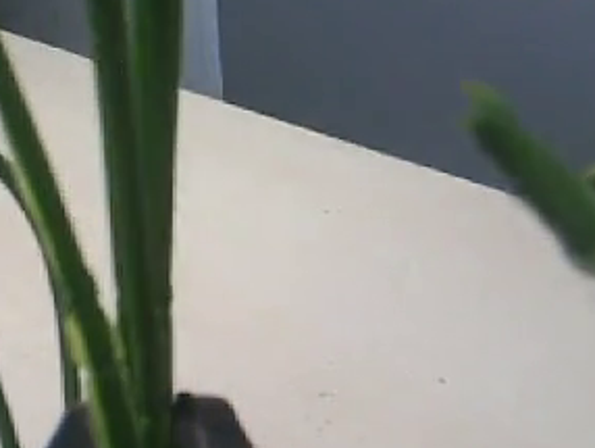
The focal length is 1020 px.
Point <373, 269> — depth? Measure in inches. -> 16.6 in
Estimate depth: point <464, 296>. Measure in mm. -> 403 mm
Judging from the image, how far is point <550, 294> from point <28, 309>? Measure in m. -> 0.200 m
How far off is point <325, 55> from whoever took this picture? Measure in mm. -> 950 mm
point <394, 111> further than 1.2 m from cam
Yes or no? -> No
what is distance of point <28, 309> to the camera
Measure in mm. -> 398 mm
